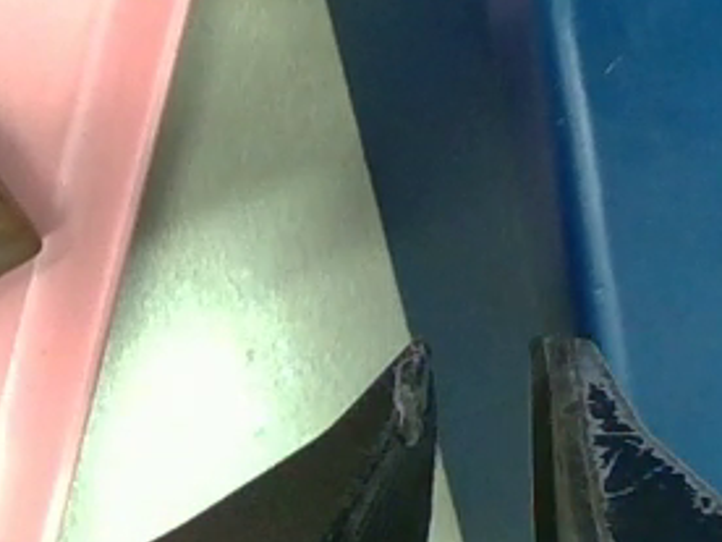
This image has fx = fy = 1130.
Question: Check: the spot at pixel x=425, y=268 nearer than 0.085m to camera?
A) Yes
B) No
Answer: B

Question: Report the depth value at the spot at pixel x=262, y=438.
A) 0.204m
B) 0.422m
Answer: A

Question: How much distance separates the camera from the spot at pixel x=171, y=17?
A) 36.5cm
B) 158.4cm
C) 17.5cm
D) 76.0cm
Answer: C

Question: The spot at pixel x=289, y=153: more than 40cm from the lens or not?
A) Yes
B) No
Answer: B

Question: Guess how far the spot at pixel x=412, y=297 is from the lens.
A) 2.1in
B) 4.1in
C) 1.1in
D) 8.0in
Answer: D

